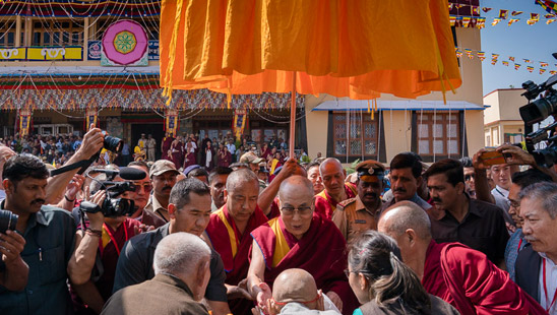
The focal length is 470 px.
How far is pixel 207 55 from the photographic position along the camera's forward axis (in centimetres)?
239

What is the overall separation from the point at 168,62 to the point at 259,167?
4977 mm

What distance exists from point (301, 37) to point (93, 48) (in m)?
17.4

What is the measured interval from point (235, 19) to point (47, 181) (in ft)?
5.08

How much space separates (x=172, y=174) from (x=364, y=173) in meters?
1.87

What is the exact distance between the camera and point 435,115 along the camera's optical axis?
17.4 meters

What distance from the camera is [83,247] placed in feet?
8.70

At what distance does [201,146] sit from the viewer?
17.5m

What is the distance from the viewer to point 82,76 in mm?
17268

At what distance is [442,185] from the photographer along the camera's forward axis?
3.65m

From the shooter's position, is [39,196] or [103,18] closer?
[39,196]

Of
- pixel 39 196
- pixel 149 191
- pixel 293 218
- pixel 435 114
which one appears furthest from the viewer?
pixel 435 114

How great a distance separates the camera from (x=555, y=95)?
298cm

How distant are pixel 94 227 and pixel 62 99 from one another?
16.8 meters

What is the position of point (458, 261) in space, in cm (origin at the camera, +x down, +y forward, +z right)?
(53, 233, 91)

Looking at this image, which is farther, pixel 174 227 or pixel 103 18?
pixel 103 18

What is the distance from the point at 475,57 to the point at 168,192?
51.5ft

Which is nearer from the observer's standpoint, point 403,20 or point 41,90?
point 403,20

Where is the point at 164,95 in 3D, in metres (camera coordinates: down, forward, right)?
(-0.43, 3.22, -0.79)

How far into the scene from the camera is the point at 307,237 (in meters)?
3.42

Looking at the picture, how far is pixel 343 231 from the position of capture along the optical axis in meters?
4.10

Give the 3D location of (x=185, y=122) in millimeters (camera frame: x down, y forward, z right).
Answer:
(-1427, 19060, -3793)

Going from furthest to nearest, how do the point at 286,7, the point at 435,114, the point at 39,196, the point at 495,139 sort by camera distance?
the point at 495,139 → the point at 435,114 → the point at 39,196 → the point at 286,7
